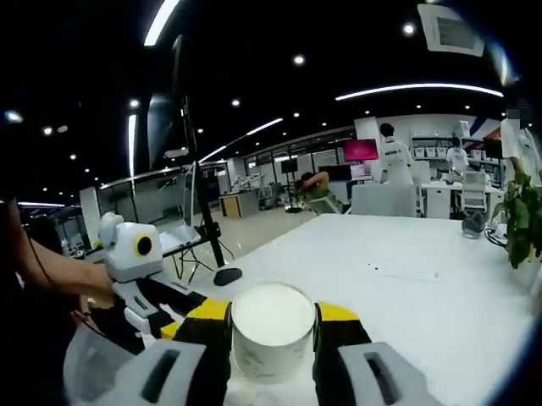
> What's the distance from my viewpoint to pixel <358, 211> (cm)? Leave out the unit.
106.8
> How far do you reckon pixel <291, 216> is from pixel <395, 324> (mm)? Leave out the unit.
4160
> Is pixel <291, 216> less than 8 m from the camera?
yes
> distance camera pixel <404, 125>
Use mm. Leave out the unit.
3385
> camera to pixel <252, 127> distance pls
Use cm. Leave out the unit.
459.6
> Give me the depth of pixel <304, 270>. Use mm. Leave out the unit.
553
